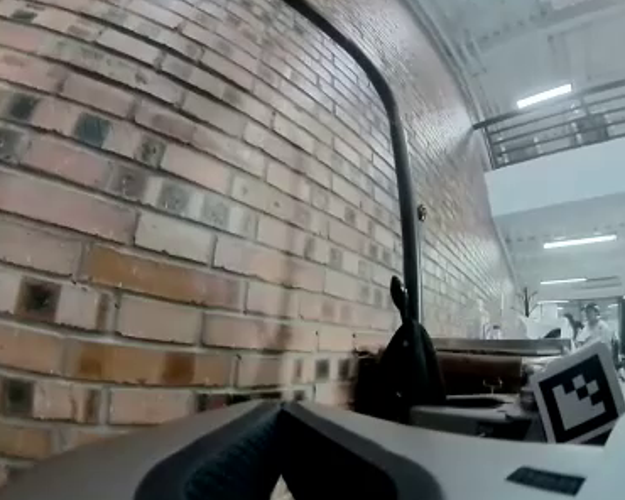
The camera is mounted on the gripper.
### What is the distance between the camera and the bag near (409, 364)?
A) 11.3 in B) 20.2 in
A) 11.3 in

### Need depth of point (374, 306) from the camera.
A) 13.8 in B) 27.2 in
B) 27.2 in

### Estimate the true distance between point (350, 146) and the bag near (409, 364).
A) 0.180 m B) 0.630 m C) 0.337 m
B) 0.630 m

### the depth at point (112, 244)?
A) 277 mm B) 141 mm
A) 277 mm

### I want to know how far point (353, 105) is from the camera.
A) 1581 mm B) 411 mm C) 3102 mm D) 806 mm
D) 806 mm

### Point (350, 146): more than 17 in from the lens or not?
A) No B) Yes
B) Yes

